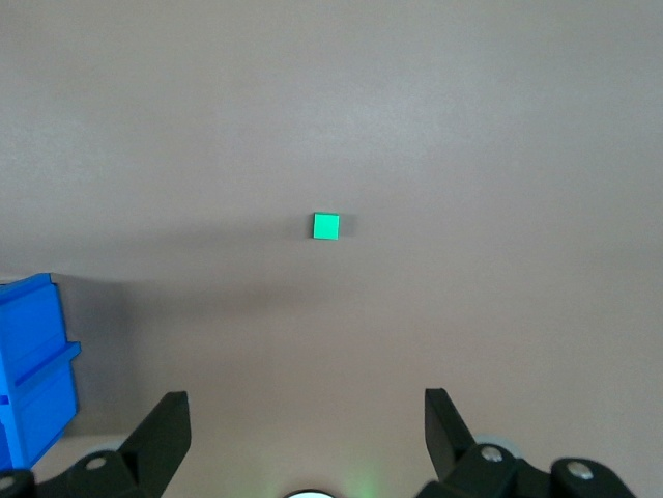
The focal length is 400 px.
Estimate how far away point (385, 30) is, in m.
0.553
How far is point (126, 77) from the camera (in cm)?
55.8
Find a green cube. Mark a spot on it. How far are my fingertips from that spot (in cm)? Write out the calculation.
Where the fingertips would meet: pixel (307, 396), depth ≈ 16.4 cm
Green cube: pixel (325, 222), depth ≈ 57.7 cm
Ahead = object depth - fingertip depth = 57.7 - 16.4 = 41.3 cm
Right of the fingertips ≈ -0.1 cm
Down from the fingertips ≈ -10.0 cm
Total distance = √(ahead² + right² + down²) = √(41.3² + (-0.1)² + (-10.0)²) = 42.5 cm
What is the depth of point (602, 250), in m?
0.628
